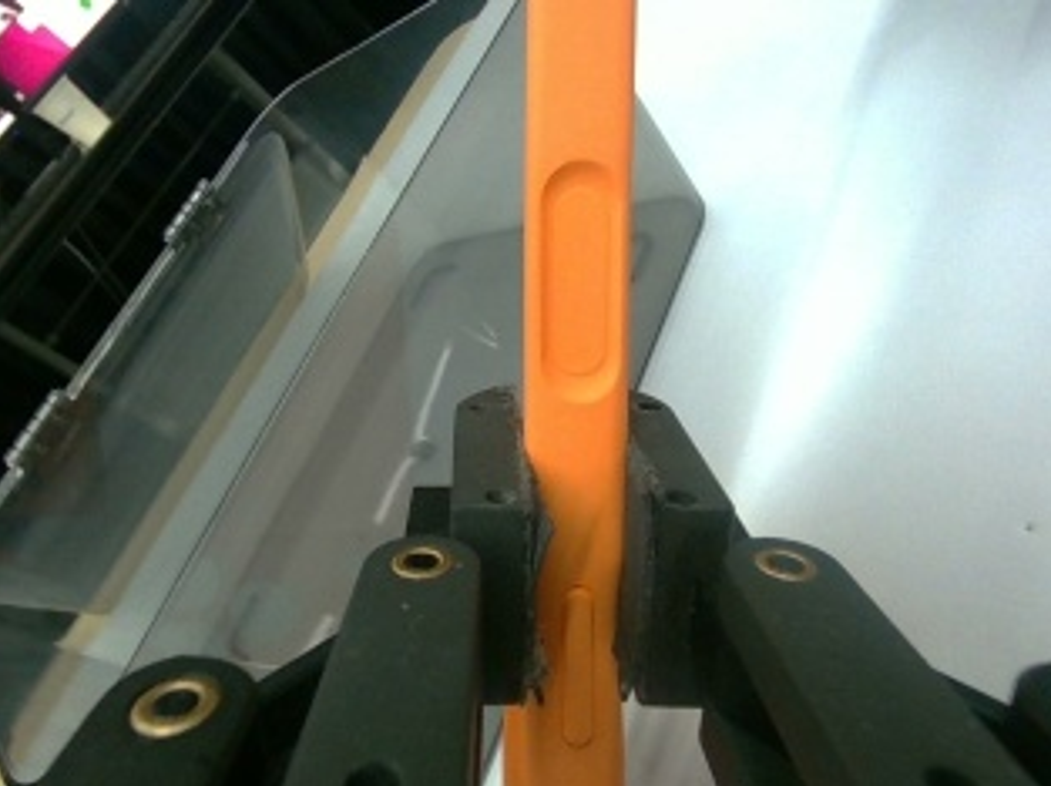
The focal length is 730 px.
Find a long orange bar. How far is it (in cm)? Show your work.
Pixel: (565, 730)
Edge pixels: (527, 402), (627, 403)
Apparent size = √((627 − 527)² + (403 − 402)²) = 100 px
Real size ≈ 1.2 cm
Distance = focal length × real size / apparent size = 730 × 1.2 / 100 = 8.8 cm
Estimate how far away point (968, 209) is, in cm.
18.6
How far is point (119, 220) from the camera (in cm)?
151.2
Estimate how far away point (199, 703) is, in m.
0.057
